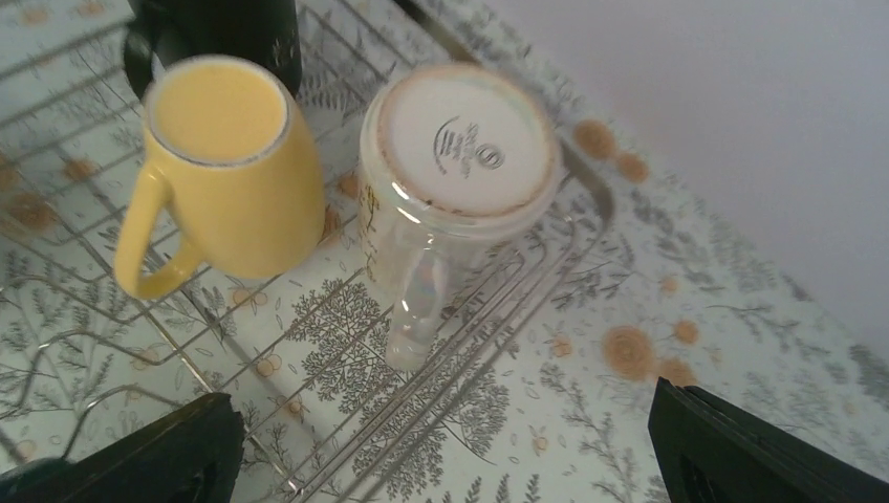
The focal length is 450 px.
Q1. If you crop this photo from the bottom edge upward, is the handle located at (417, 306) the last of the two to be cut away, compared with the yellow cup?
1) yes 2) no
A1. 2)

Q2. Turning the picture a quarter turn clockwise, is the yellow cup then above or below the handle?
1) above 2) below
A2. 1)

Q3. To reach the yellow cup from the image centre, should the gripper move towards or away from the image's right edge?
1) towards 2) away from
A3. 2)

